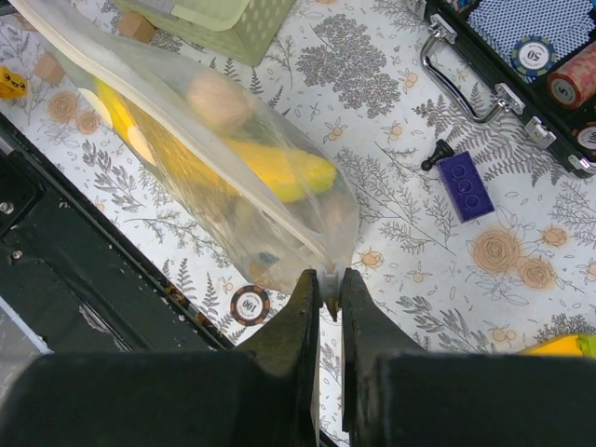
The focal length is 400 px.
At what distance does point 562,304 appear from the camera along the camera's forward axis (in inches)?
13.58

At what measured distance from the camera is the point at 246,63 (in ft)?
1.480

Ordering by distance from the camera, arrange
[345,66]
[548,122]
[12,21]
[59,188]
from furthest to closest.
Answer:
[12,21] → [59,188] → [345,66] → [548,122]

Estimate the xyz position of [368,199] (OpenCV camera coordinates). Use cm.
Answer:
(7.1, -2.4, 40.0)

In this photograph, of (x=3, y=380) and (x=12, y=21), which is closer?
(x=3, y=380)

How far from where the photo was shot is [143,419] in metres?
0.032

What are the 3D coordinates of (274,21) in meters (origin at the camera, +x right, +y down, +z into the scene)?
(-0.024, -0.214, 0.431)

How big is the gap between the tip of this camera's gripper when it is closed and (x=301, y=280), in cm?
2.0

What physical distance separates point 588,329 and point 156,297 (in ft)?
1.366

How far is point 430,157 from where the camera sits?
1.262 ft

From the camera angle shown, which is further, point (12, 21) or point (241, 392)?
point (12, 21)

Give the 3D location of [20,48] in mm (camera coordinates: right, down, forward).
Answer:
(-337, -213, 523)

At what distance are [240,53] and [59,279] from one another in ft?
1.012

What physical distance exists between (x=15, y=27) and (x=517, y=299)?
65.8cm

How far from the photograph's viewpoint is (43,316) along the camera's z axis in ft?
1.472

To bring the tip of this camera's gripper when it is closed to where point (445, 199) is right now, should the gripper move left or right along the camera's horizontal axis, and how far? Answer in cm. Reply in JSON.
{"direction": "right", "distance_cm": 13.2}

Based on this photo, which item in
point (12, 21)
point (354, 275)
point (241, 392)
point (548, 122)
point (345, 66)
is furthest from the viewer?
point (12, 21)

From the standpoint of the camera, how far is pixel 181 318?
0.419 m

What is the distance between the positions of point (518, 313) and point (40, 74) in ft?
1.932

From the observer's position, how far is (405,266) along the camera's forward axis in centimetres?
38.1

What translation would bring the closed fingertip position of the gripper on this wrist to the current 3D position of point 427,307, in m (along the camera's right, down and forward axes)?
(0.110, 0.060, 0.222)

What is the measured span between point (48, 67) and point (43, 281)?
0.827 ft

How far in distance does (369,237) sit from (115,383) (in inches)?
14.53

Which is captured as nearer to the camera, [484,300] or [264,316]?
[484,300]

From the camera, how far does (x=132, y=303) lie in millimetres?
433

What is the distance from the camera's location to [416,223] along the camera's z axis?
1.265 ft

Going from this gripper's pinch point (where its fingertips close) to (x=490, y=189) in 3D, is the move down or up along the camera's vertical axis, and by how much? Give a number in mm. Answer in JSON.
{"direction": "up", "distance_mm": 53}
